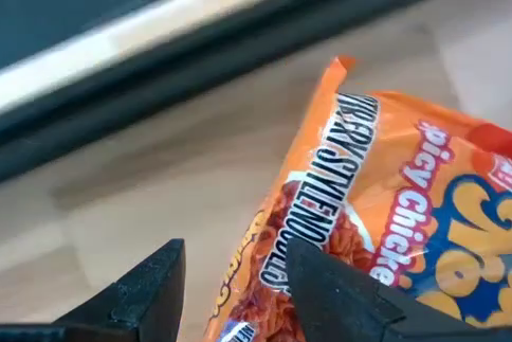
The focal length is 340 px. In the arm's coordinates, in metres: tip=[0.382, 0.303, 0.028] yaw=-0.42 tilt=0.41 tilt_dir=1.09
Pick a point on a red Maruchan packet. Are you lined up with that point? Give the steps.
Red Maruchan packet: pixel (406, 190)
Where the gripper would land: (229, 245)
Error right in the picture ≈ 0.052 m
Error up in the picture ≈ 0.020 m
Picture right, in the arm's axes = (cos(yaw), sin(yaw)) = (cos(-0.42), sin(-0.42)) = (0.913, -0.408)
Picture up, in the arm's axes = (-sin(yaw), cos(yaw)) = (0.408, 0.913)
Move = error right * picture right + error up * picture up = 0.052 * (0.913, -0.408) + 0.020 * (0.408, 0.913) = (0.056, -0.003) m
Target = tip + move = (0.382, 0.303) + (0.056, -0.003) = (0.438, 0.300) m
Distance to move = sqrt(0.056^2 + (-0.003)^2) = 0.056 m
Lined up (within 0.02 m)? 0.056 >= 0.02, so no
